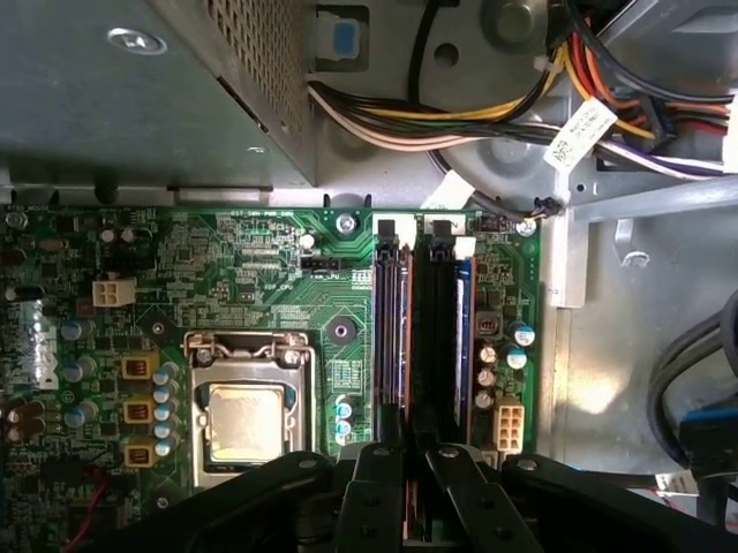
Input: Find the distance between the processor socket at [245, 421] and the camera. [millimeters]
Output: approximately 184mm
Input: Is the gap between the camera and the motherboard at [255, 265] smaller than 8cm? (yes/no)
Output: no
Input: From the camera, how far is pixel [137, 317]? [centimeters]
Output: approximately 18.5cm
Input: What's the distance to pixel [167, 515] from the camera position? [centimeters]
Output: approximately 8.3cm
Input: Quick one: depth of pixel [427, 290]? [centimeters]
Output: approximately 16.3cm
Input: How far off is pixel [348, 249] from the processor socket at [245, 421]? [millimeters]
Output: approximately 81mm
